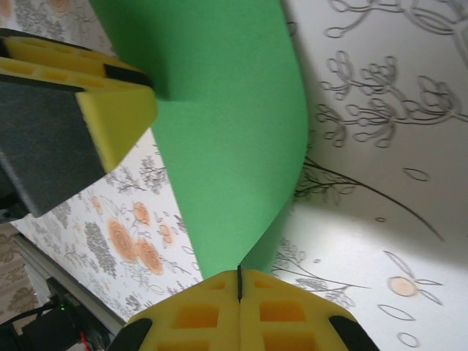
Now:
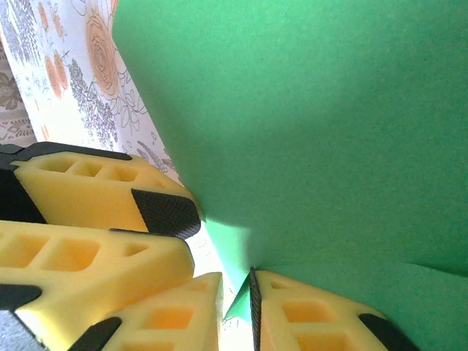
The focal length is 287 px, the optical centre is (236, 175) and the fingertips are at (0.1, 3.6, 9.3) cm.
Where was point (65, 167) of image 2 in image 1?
[45, 45]
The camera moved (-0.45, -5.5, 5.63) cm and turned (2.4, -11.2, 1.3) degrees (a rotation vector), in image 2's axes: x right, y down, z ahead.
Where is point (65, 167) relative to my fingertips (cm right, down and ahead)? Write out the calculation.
Match in image 1: (45, 45)
Lens distortion: small
With the camera's turn undone = (45, 45) rotated by (-2.4, 11.2, -1.3) degrees = (117, 74)
Shift in y = 74 − 167 = -93 px
Pixels from centre = 74 − 175 = -101 px
Depth = (focal length × move down − pixels from centre × move ahead) / shift = (287 × (-5.5) − (-101) × 5.63) / (-93) = (-1578.5 − (-568.63)) / (-93) = -1009.87 / (-93) = 10.9 cm
Right of the camera = (x − centre x) × depth / focal length = (65 − 236) × 10.9 / 287 = -6.5 cm
Down from the camera = (y − centre y) × depth / focal length = (167 − 175) × 10.9 / 287 = -0.3 cm
From the fingertips = (right, down, depth) − fingertips = (-6.5, -0.3, 10.9) − (0.1, 3.6, 9.3) = (-6.6, -3.9, 1.6) cm
Would closing now pinch that exact spot? no
